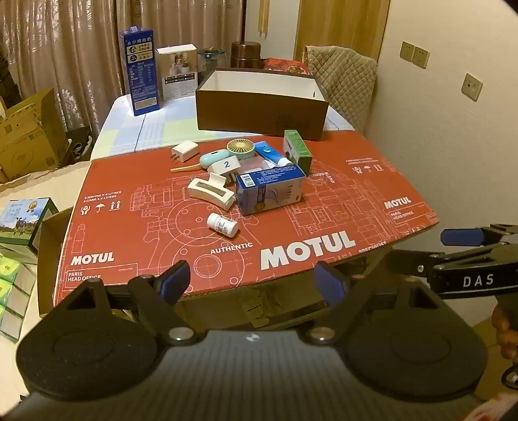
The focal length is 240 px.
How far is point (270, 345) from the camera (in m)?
0.06
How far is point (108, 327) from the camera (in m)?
0.06
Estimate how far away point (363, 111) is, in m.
1.10
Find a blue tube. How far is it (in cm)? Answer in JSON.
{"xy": [263, 148], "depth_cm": 57.9}
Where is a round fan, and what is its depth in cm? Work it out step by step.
Position in the image: (242, 148)
Opposite edges: (228, 150), (254, 147)
Apparent span = √((254 − 228)² + (150 − 147)²) = 26 px
Actual span ≈ 5.9 cm
Depth = focal length × actual span ÷ apparent span = 240 × 5.9 ÷ 26 = 54.5 cm
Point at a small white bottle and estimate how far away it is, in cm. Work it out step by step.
Position in the image: (225, 225)
Opposite edges: (208, 217), (236, 231)
Apparent span = √((236 − 208)² + (231 − 217)²) = 31 px
Actual span ≈ 5.3 cm
Depth = focal length × actual span ÷ apparent span = 240 × 5.3 ÷ 31 = 41.0 cm
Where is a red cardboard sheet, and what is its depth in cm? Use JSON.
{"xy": [135, 221], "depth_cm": 40.4}
